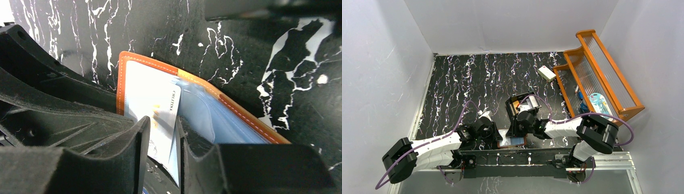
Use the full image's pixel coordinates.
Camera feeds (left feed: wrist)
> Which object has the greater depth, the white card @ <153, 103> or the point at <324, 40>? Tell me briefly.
Probably the white card @ <153, 103>.
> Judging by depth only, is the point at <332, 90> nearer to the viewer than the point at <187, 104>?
Yes.
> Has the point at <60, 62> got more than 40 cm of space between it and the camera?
No.
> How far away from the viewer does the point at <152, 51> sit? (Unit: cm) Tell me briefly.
Depth: 15.6 cm.
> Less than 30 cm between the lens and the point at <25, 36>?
Yes.
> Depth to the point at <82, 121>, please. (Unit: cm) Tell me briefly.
About 14.6 cm.
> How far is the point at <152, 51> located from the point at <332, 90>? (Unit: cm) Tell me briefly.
Roughly 12.5 cm.
